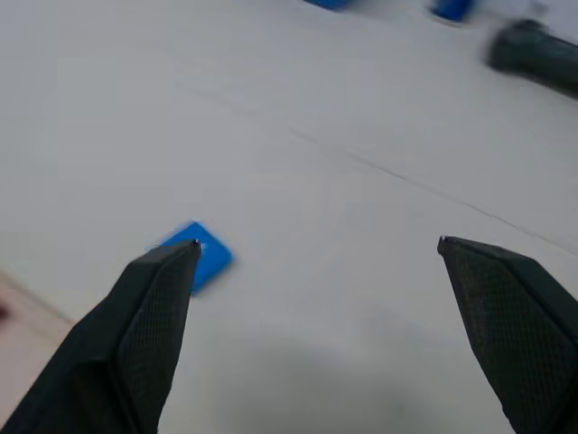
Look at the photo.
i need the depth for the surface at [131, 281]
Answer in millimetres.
71 millimetres
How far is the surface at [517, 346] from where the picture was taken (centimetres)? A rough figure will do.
7 centimetres
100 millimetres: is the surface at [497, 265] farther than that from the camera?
no
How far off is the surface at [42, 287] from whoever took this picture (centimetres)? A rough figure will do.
17 centimetres
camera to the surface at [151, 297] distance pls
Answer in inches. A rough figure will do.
3 inches
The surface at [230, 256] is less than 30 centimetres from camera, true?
yes
